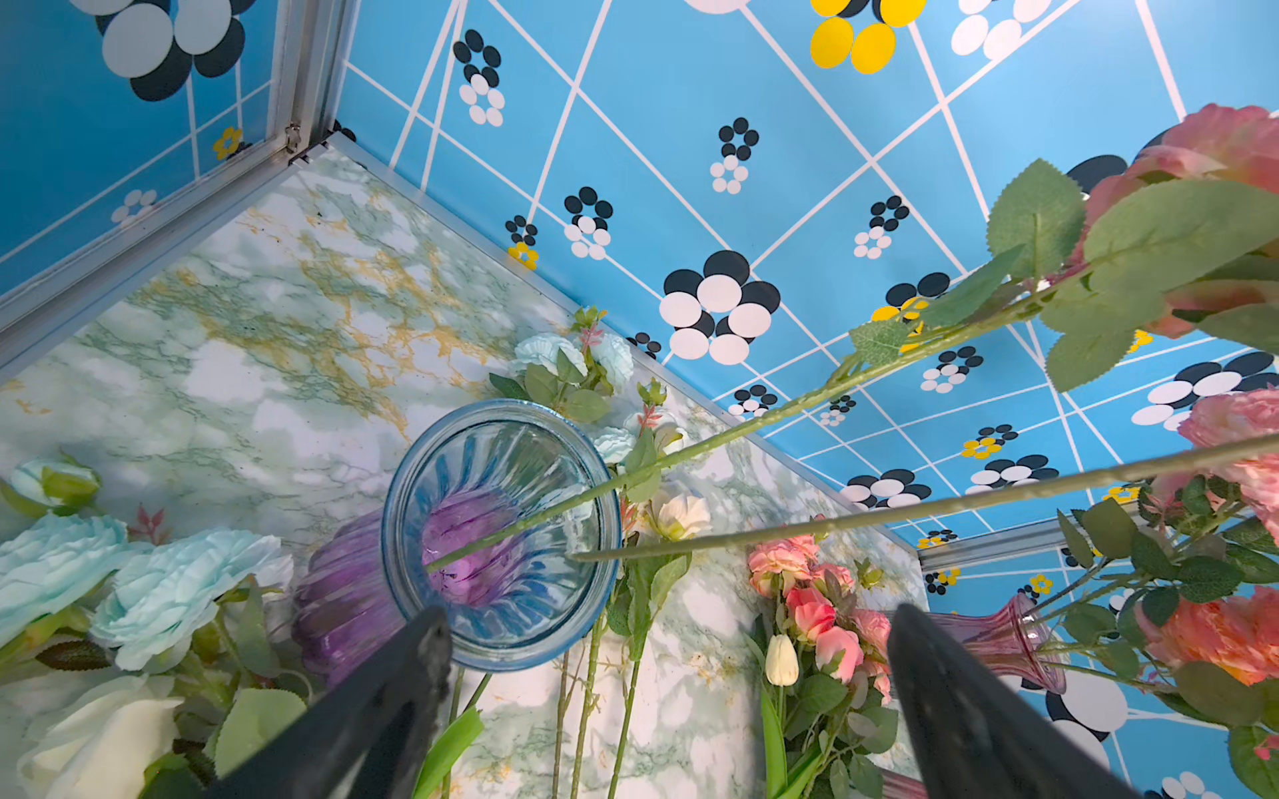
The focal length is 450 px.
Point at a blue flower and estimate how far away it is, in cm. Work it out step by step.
Position in the image: (170, 584)
Edges: (160, 546), (206, 623)
Size in pixels = √((206 − 160)² + (623 − 546)²) = 90 px
Physical size ≈ 4.3 cm
Depth = focal length × physical size / size in pixels = 450 × 4.3 / 90 = 21.5 cm
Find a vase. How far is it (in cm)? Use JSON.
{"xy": [503, 459], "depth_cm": 21.5}
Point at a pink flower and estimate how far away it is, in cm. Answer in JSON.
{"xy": [837, 642], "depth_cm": 50.4}
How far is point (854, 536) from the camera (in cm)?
78.4
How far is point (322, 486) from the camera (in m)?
0.327
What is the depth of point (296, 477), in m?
0.319
